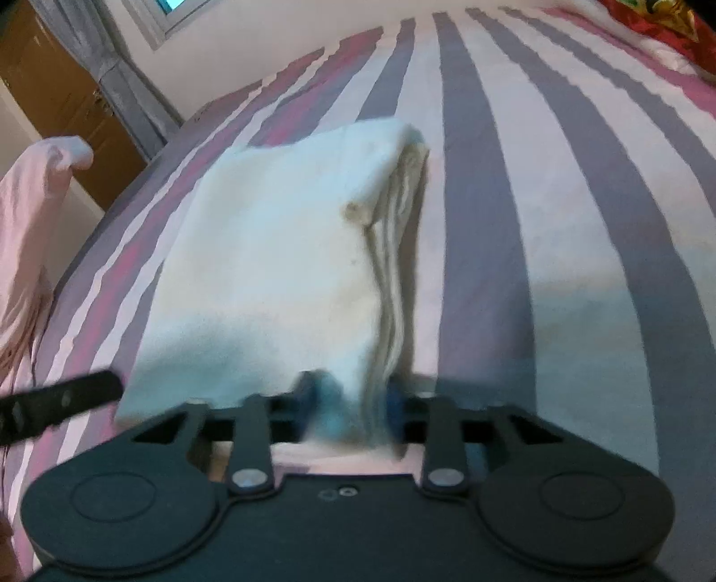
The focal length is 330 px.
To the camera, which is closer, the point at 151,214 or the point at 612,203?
the point at 612,203

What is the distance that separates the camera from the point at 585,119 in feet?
0.64

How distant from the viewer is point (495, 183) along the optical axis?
19.1cm

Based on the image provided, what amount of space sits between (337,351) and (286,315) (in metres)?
0.04

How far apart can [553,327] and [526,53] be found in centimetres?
44.7

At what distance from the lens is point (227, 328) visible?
17.7cm

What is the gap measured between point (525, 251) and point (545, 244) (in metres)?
0.01

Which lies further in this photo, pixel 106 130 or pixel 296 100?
pixel 106 130

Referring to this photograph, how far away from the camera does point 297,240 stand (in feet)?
0.61

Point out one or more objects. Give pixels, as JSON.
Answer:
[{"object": "wooden door", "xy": [58, 90]}]

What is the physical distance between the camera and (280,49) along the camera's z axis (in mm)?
890

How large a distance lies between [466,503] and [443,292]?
122mm

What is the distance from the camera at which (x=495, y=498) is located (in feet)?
0.15

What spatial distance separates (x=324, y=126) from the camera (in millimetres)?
365

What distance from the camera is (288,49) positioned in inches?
34.96

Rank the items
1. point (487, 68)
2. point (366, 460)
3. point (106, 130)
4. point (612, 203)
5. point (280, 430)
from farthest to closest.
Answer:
point (106, 130) → point (487, 68) → point (612, 203) → point (366, 460) → point (280, 430)

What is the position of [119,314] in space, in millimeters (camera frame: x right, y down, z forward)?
(-265, 15, 315)

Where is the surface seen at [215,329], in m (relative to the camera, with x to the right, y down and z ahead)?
(-0.079, 0.017, 0.183)
